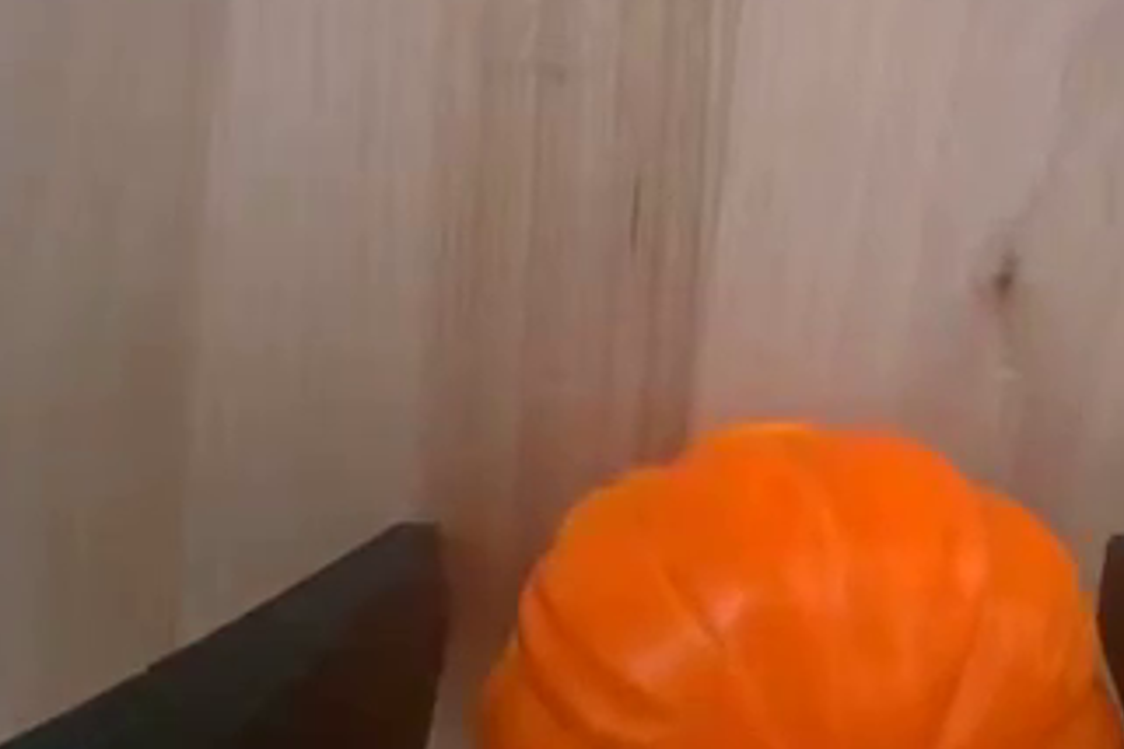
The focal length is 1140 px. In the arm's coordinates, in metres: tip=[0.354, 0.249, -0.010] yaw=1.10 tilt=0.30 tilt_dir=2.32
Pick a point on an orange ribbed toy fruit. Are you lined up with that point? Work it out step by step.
Orange ribbed toy fruit: at (800, 726)
Going straight down, the gripper lands at: (790, 594)
Error right in the image ≈ -0.007 m
Error up in the image ≈ 0.000 m
Image right, in the arm's axes = (cos(yaw), sin(yaw)) = (cos(1.10), sin(1.10)) = (0.454, 0.891)
Image up, in the arm's axes = (-sin(yaw), cos(yaw)) = (-0.891, 0.454)
Move = error right × image right + error up × image up = -0.007 × (0.454, 0.891) + 0.000 × (-0.891, 0.454) = (-0.003, -0.006) m
Goal = tip + move = (0.354, 0.249) + (-0.003, -0.006) = (0.351, 0.243) m
Distance to move = √((-0.003)² + (-0.006)²) = 0.007 m
Lined up (within 0.02 m)? 0.007 < 0.02, so yes
